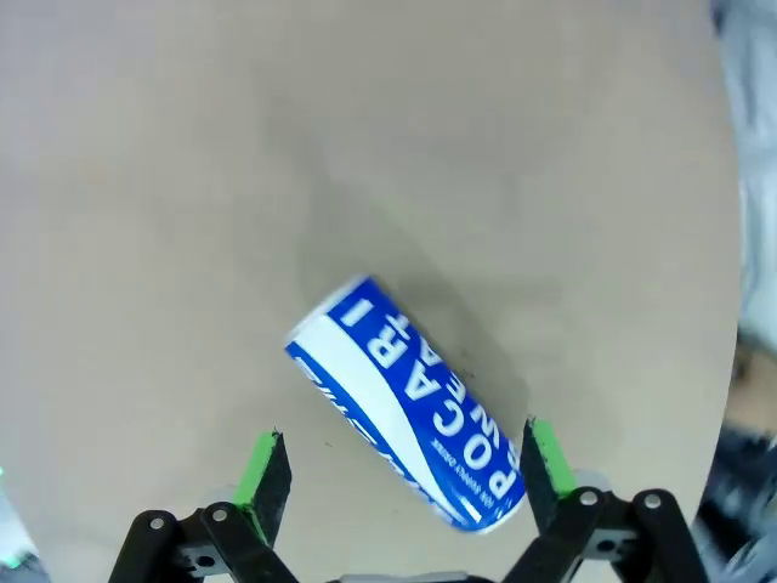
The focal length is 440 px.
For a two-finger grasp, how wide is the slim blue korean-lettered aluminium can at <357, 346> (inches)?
2 in.

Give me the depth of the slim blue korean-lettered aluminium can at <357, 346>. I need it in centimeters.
17 cm.

